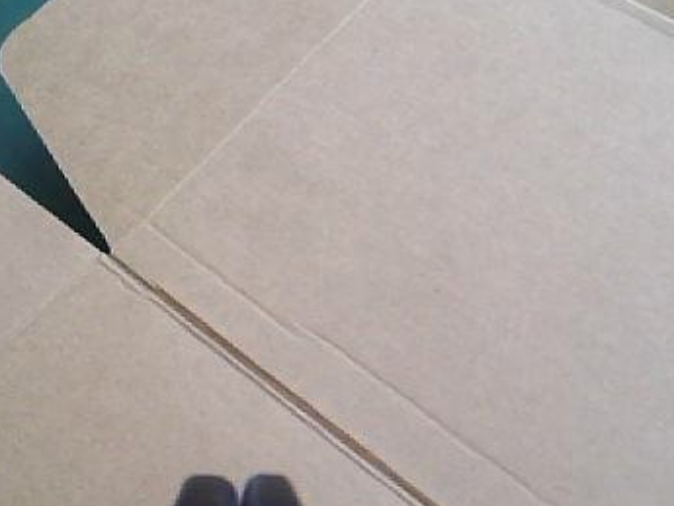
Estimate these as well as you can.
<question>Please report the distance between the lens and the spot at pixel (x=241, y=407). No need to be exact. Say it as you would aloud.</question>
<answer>twenty-seven centimetres</answer>
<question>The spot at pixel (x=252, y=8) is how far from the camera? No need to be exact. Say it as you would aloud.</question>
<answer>thirty-five centimetres</answer>
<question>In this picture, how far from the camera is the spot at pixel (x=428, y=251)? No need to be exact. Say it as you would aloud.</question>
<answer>thirty centimetres</answer>
